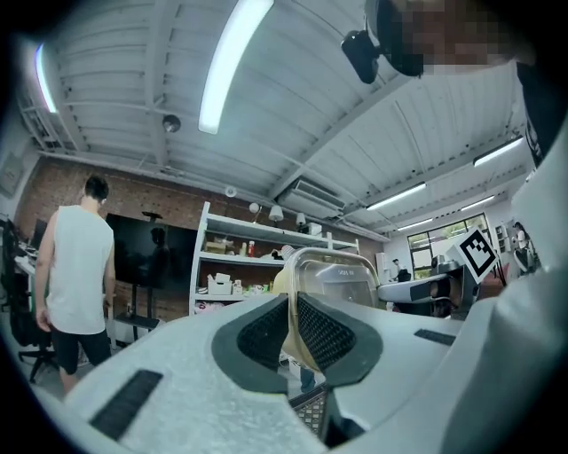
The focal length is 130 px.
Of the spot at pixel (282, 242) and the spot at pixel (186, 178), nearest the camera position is the spot at pixel (186, 178).
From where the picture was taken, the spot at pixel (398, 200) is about 2.78 m away.
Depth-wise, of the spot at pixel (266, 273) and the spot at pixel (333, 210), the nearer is the spot at pixel (266, 273).
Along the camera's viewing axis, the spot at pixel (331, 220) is 3.31 m out.
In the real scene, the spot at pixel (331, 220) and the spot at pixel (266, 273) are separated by 2.11 m, point to point.
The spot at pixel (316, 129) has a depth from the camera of 1.39 m.
